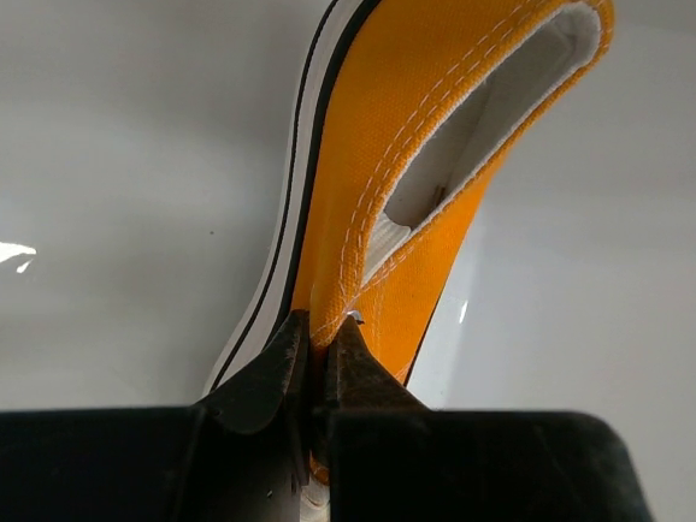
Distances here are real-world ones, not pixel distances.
Measured point to point, pixel (338, 313) and pixel (536, 303) are 16.8 cm apart.
The estimated depth of pixel (536, 303) from the camera is 24.9 cm.
Straight-line distance, pixel (116, 229) to pixel (412, 69): 13.2 cm.
Looking through the camera, pixel (412, 69) is about 10.4 cm away.
